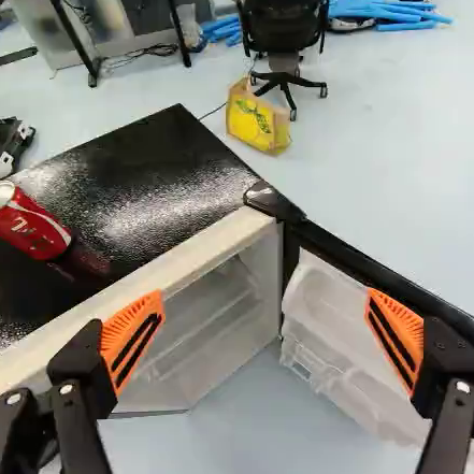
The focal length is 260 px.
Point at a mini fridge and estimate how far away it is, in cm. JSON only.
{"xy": [198, 254], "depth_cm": 34.8}
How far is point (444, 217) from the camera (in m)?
1.33
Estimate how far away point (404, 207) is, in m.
1.38
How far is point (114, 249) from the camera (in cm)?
36.8
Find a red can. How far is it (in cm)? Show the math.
Location: (20, 221)
Edges: (4, 240), (37, 203)
Apparent size = √((37 − 4)² + (240 − 203)²) = 50 px
Real size ≈ 5.9 cm
Distance = focal length × real size ÷ apparent size = 260 × 5.9 ÷ 50 = 30.7 cm
